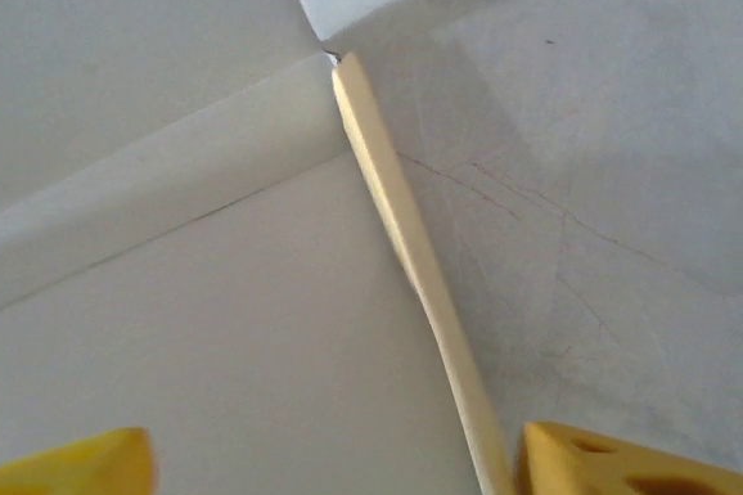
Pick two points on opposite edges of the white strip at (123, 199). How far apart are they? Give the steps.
Actual span ≈ 3.3 cm
Edges: (105, 159), (142, 241)
Apparent span = √((142 - 105)² + (241 - 159)²) = 90 px
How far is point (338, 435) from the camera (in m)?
0.16
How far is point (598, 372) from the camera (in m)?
0.14
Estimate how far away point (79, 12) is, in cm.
18.0
